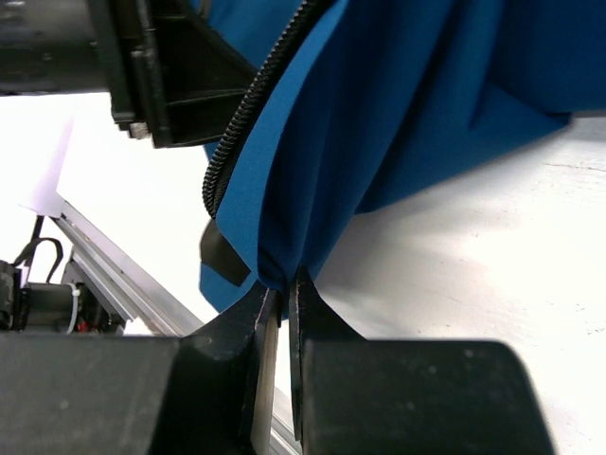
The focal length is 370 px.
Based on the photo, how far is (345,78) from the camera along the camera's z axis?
0.348 feet

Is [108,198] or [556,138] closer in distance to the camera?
[556,138]

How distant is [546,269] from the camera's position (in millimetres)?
140

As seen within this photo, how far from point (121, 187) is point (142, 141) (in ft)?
0.21

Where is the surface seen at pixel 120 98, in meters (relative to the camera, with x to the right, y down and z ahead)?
(-0.088, -0.065, 0.177)

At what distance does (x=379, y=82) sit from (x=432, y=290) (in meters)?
0.10

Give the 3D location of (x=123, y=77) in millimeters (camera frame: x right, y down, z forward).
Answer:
(-84, -73, 172)

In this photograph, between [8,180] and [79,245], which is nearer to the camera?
[79,245]

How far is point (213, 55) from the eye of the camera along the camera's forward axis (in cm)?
18.3

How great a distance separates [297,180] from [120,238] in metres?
0.38

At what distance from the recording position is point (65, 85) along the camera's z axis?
0.19 metres

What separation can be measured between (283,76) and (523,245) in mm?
115

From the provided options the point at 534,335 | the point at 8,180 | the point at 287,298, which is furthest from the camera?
the point at 8,180

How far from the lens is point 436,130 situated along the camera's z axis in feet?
0.47

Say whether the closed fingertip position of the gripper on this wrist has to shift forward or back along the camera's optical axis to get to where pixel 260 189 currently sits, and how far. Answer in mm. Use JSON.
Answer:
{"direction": "back", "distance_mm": 50}

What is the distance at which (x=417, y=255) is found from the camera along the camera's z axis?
17.8cm

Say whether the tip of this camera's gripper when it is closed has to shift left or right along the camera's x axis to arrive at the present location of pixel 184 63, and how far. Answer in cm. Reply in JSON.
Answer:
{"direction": "left", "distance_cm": 5.2}

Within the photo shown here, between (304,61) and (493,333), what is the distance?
0.416ft

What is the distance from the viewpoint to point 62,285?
44.4 centimetres

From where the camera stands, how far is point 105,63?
0.554 feet

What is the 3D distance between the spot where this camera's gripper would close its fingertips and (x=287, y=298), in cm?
3.5

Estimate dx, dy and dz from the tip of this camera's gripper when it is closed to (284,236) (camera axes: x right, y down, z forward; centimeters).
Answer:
(0.0, -1.6, -3.0)

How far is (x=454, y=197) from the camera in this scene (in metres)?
0.17

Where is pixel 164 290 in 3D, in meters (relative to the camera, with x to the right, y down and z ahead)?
(-0.127, 0.052, 0.337)

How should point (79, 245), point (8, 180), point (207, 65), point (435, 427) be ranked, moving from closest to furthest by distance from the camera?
point (435, 427), point (207, 65), point (79, 245), point (8, 180)
